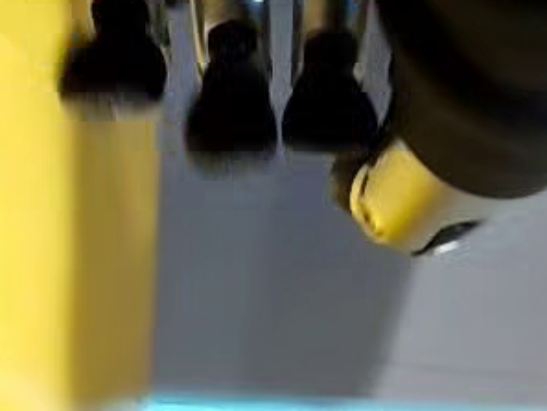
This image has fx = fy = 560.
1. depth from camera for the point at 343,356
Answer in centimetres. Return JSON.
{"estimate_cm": 73.3}
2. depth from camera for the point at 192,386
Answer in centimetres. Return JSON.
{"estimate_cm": 74.6}
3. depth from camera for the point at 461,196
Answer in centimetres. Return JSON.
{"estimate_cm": 14.3}
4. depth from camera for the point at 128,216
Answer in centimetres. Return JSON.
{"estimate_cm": 22.9}
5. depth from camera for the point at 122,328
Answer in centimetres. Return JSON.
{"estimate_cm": 23.5}
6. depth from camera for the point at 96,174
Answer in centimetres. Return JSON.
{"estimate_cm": 19.4}
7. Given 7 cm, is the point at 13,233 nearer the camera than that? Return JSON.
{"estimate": false}
